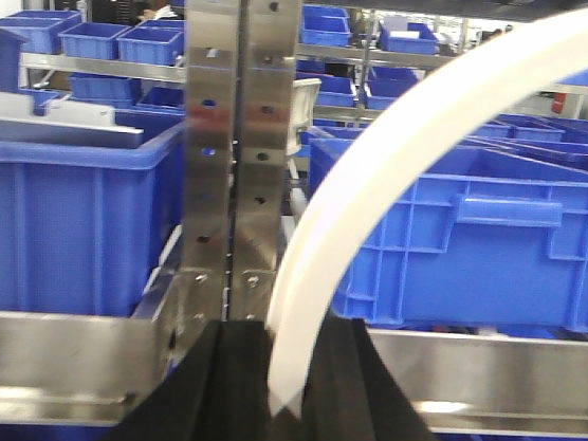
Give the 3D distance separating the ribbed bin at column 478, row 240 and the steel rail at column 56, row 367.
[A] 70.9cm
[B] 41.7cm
B
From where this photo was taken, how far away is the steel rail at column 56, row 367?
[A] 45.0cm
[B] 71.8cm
A
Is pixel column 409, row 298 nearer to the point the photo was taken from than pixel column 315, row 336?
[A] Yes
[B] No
B
